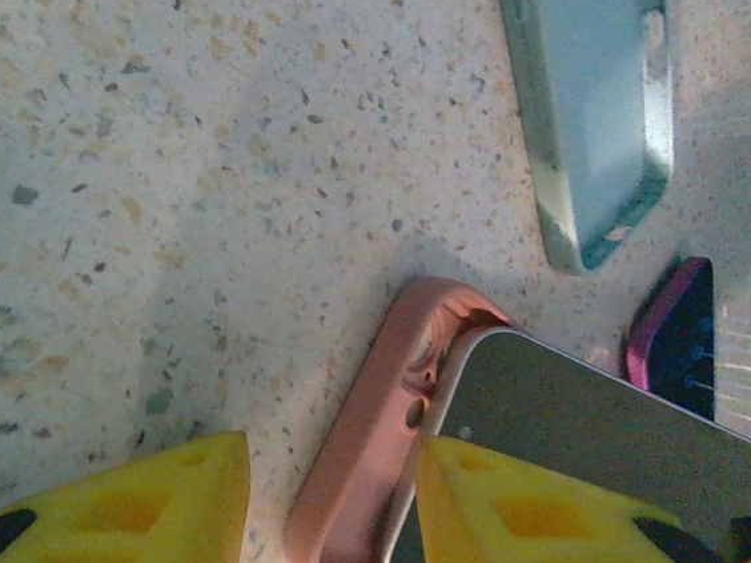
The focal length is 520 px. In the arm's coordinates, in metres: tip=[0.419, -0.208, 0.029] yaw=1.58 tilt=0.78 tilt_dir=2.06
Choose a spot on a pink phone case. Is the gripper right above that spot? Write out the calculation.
Pink phone case: at (338, 515)
Going straight down, the gripper lands at: (281, 432)
Error right in the picture ≈ 0.009 m
Error up in the picture ≈ -0.018 m
Picture right, in the arm's axes = (cos(yaw), sin(yaw)) = (cos(1.58), sin(1.58)) = (-0.009, 1.000)
Picture up, in the arm's axes = (-sin(yaw), cos(yaw)) = (-1.000, -0.009)
Move = error right × picture right + error up × picture up = 0.009 × (-0.009, 1.000) + (-0.018) × (-1.000, -0.009) = (0.018, 0.009) m
Goal = tip + move = (0.419, -0.208) + (0.018, 0.009) = (0.437, -0.199) m
Length of the move = √(0.018² + 0.009²) = 0.02012 m
Lined up (within 0.02 m)? 0.02012 ≥ 0.02, so no
